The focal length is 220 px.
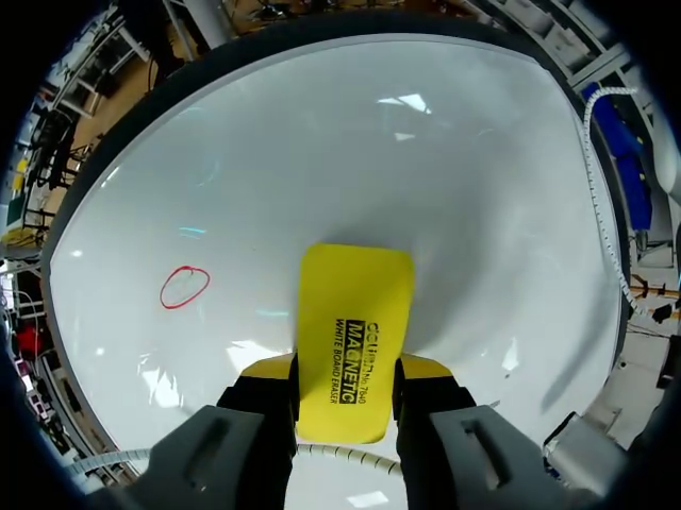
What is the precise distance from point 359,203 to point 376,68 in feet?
0.37

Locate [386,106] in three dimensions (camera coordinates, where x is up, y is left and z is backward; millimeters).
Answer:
(101, -27, -121)

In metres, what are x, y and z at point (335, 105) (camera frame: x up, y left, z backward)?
(0.100, 0.007, -0.120)

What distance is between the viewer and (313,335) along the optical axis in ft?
0.30

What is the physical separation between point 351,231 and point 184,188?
0.12 meters

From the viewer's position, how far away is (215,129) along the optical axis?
0.385 ft

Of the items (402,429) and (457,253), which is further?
(457,253)

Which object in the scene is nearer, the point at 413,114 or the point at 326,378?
the point at 326,378

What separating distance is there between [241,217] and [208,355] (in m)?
0.09

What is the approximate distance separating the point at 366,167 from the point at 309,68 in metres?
0.10

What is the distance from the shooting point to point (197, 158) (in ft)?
0.39

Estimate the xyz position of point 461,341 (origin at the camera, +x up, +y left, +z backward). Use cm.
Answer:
(-5.2, -7.3, -12.3)

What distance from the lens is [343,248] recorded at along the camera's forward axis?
9.4cm

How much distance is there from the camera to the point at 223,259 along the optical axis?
11.8cm

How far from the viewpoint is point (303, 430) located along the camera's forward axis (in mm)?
91

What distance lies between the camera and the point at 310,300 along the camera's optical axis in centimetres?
9.2

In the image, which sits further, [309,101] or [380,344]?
[309,101]

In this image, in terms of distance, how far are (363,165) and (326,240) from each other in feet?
0.16

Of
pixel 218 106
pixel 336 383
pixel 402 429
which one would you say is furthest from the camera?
pixel 218 106

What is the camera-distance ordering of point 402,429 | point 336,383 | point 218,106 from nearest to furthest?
1. point 402,429
2. point 336,383
3. point 218,106

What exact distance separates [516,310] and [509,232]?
5.7 cm

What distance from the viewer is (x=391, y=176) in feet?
0.40

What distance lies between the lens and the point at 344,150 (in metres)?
0.12
